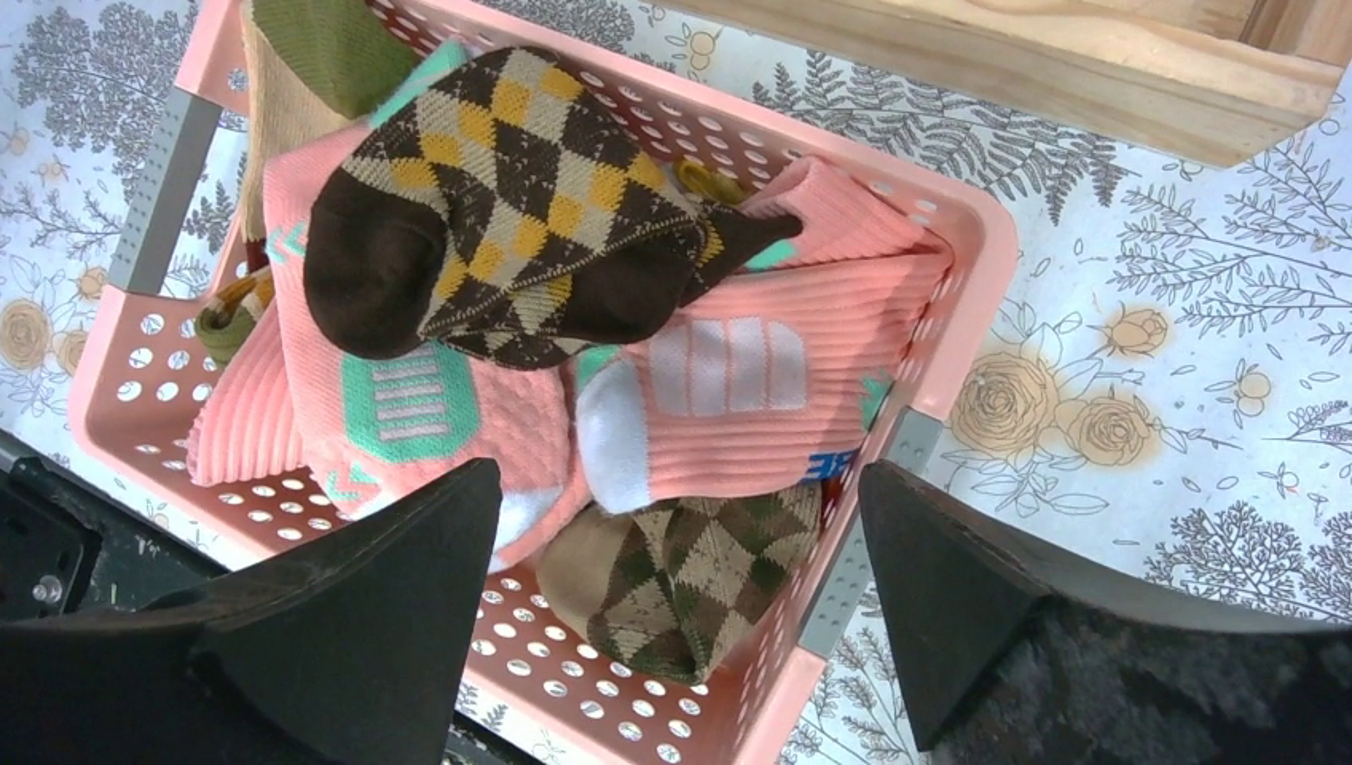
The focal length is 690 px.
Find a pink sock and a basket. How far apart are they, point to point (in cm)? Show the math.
Pink sock: pixel (724, 407), depth ≈ 23.9 cm
Basket: pixel (627, 717), depth ≈ 23.5 cm
Difference in the image plane ≈ 11.1 cm
Depth difference = 23.9 − 23.5 = 0.4 cm
Straight-line distance = √(difference in the image plane² + depth difference²) = √(11.1² + 0.4²) = 11.1 cm
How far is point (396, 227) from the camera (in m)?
0.222
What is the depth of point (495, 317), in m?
0.230
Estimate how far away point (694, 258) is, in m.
0.212
